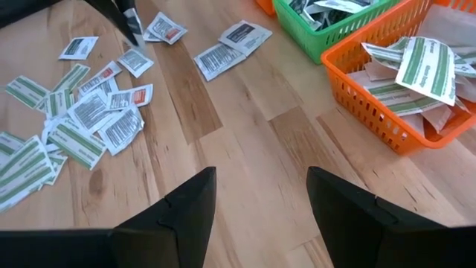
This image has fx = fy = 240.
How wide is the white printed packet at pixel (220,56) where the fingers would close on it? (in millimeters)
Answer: Close to 50 mm.
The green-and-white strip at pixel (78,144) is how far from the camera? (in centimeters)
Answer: Depth: 29.1 cm.
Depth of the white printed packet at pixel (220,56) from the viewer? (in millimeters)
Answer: Depth: 311 mm.
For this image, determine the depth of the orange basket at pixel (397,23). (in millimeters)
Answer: 228 mm.
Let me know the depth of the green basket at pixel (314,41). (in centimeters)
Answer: I'd estimate 22.9 cm.
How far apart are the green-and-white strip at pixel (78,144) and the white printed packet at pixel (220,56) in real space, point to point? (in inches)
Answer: Close to 8.1 in.
